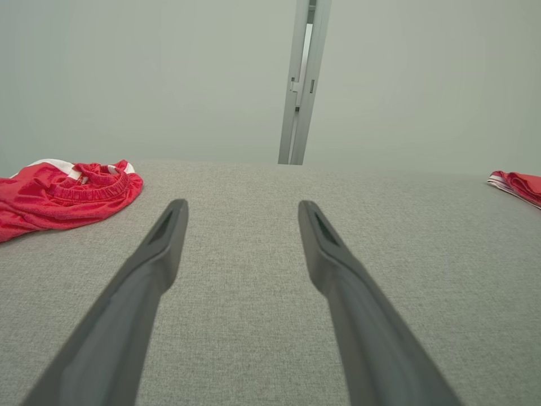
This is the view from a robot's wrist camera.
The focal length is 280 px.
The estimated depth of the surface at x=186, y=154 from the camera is 82.7 centimetres.
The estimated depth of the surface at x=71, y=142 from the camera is 75.8 centimetres.
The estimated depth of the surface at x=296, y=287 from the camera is 26.7 centimetres.
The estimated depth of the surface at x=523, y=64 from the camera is 81.4 centimetres.
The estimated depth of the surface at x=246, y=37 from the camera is 69.2 centimetres.
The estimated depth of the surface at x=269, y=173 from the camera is 48.4 centimetres.
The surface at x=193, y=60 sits 69.9 centimetres from the camera.
